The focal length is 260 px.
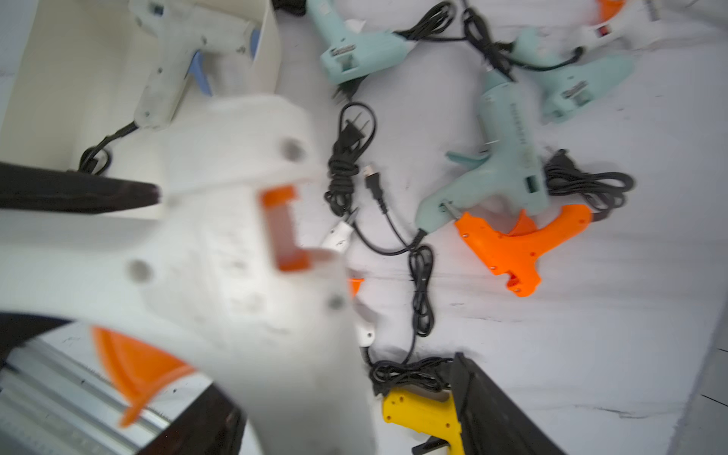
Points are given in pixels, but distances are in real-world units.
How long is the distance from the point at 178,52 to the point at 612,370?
2.009ft

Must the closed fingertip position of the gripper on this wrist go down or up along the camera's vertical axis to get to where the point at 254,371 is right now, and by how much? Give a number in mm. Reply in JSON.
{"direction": "up", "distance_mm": 20}

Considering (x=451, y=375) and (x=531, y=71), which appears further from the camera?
(x=531, y=71)

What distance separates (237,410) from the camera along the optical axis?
83 millimetres

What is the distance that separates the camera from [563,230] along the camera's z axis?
26.4 centimetres

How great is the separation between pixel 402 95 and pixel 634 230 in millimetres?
319

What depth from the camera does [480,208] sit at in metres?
0.312

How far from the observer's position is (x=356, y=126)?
0.323 metres

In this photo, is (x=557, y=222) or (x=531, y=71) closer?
(x=557, y=222)

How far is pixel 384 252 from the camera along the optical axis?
1.003ft

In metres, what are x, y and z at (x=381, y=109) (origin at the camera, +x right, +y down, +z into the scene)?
(0.034, -0.141, 0.325)

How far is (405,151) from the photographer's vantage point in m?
0.320

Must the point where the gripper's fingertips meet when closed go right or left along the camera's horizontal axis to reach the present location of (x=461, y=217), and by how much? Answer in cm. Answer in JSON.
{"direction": "right", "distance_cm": 11.5}

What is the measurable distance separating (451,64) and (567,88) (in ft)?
0.443

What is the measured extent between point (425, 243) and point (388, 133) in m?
0.137

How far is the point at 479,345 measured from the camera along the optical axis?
299 mm

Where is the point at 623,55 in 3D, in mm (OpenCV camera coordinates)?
(341, -204, 322)

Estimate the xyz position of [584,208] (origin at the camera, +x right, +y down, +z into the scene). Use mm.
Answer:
(238, -19, 264)

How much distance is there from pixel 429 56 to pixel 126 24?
41.3cm

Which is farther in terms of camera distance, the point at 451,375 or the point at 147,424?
the point at 147,424

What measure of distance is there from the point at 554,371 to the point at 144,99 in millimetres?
571

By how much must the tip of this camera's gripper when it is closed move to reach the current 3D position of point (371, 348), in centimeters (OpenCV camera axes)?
(1.9, 8.4, 20.9)

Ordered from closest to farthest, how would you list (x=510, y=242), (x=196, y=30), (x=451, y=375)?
(x=451, y=375) < (x=510, y=242) < (x=196, y=30)

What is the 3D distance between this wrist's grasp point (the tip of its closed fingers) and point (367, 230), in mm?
225

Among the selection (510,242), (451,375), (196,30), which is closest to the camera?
(451,375)

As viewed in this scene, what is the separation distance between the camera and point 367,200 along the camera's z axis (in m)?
0.317

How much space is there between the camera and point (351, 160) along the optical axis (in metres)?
0.299
